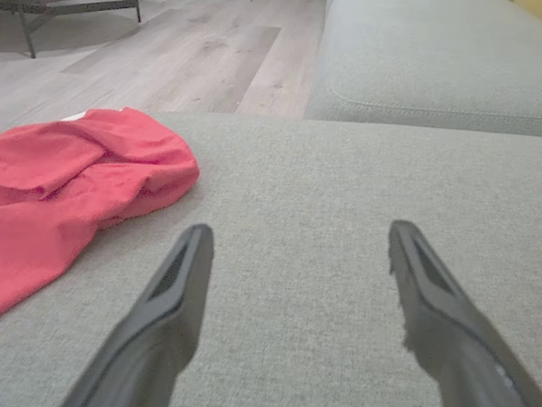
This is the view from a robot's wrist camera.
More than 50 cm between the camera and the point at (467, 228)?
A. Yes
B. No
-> B.
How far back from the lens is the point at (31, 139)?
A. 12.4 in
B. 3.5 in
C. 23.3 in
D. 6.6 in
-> A.
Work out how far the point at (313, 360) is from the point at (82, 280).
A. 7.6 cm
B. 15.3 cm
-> B.
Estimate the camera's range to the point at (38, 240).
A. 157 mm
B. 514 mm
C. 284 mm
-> C.
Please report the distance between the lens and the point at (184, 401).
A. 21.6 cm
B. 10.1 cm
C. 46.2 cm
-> A.
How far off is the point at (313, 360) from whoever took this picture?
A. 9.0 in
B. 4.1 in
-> A.
